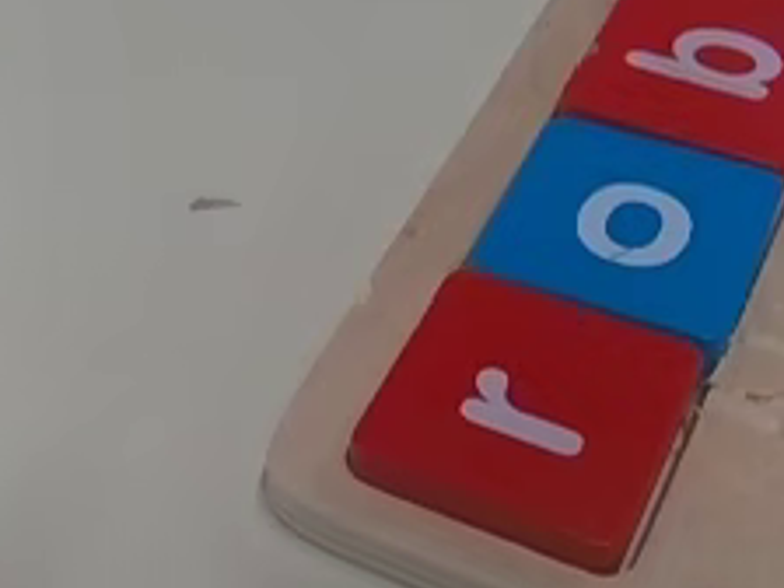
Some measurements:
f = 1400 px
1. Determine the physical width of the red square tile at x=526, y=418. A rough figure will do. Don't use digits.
three centimetres
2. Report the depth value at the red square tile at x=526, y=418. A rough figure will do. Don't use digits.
fifteen centimetres
